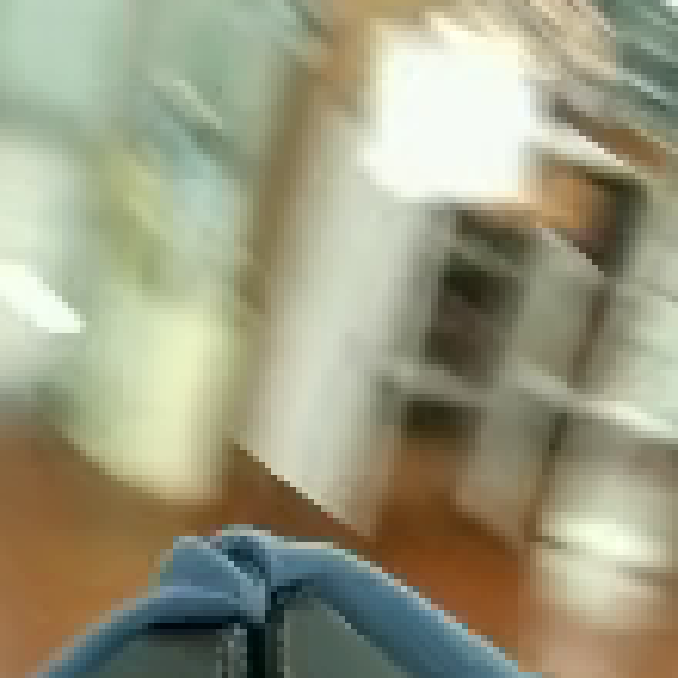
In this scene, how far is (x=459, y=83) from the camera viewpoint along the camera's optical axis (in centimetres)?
155.3

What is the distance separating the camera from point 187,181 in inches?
67.11

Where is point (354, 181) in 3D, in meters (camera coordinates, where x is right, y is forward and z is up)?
(0.016, 1.606, 0.169)

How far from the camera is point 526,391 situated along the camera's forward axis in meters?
1.88

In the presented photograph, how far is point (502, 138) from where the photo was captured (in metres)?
1.59

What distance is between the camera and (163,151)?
170.8cm

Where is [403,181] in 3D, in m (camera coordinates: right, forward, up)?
(0.068, 1.572, 0.165)

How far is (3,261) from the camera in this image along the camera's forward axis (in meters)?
1.87

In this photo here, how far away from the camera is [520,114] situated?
62.58 inches

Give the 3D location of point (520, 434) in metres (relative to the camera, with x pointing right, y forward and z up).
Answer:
(0.231, 1.893, -0.122)

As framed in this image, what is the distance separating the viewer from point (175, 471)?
175.0 centimetres

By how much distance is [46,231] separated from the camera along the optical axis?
1868 millimetres
